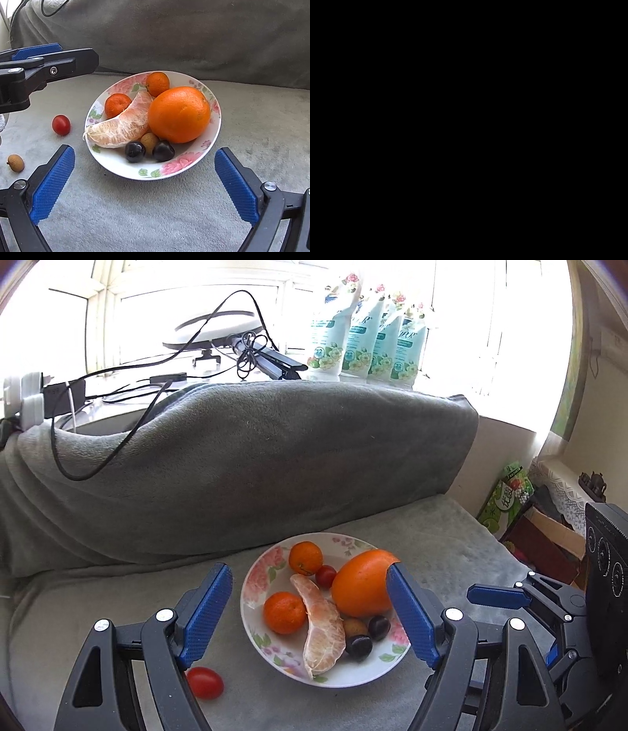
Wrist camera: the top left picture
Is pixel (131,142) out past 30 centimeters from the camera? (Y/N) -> N.
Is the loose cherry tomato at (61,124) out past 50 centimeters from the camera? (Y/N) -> N.
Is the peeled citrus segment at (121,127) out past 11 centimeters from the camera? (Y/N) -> Y.
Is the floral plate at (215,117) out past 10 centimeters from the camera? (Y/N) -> Y.
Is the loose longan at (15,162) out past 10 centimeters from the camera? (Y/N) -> Y.
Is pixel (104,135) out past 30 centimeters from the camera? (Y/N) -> N.
